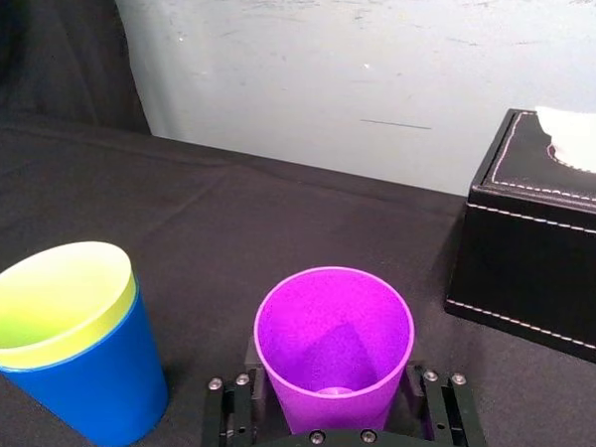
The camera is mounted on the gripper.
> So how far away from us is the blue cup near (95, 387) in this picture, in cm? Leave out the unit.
16.3
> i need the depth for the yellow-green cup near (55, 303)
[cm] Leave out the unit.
19.4
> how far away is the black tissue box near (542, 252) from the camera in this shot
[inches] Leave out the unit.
7.7
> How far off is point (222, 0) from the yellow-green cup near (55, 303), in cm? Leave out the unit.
65.0
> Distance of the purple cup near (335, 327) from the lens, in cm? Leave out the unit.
19.4
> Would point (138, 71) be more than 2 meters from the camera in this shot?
No.
